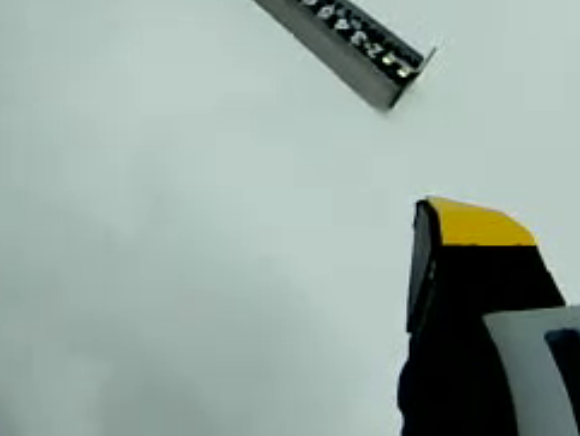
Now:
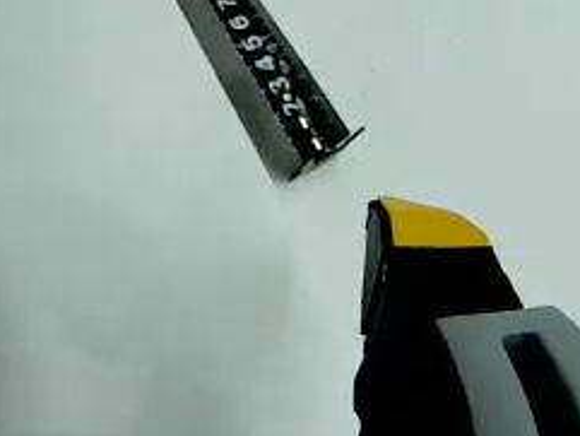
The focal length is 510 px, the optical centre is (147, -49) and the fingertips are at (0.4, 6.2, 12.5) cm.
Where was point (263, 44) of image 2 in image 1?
[334, 11]
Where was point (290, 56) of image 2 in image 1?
[358, 15]
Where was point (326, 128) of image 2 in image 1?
[405, 59]
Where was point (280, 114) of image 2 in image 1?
[369, 58]
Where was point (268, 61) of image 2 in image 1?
[343, 22]
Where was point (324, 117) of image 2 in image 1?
[400, 52]
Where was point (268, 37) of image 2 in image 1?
[336, 4]
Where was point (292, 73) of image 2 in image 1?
[364, 26]
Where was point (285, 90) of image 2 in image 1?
[364, 40]
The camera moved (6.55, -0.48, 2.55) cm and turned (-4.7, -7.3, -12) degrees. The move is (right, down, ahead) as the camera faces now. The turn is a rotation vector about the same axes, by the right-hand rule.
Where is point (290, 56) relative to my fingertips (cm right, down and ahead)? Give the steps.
Same point in image 1: (358, 15)
Lens distortion: too large to triangulate
Estimated depth ≈ 18.6 cm
Right of the camera ≈ 5.4 cm
Down from the camera ≈ 4.0 cm
Offset = (right, down, depth) - fingertips = (5.4, 4.0, 18.6) - (0.4, 6.2, 12.5) = (5.0, -2.2, 6.1) cm
Would closing now pinch that exact spot? no
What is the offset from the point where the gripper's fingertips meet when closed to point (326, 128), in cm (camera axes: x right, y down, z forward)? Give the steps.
Same point in image 1: (405, 59)
Lens distortion: too large to triangulate
Estimated depth ≈ 16.5 cm
Right of the camera ≈ 6.3 cm
Down from the camera ≈ 6.3 cm
Offset = (right, down, depth) - fingertips = (6.3, 6.3, 16.5) - (0.4, 6.2, 12.5) = (5.9, 0.1, 4.0) cm
Would closing now pinch that exact spot? no
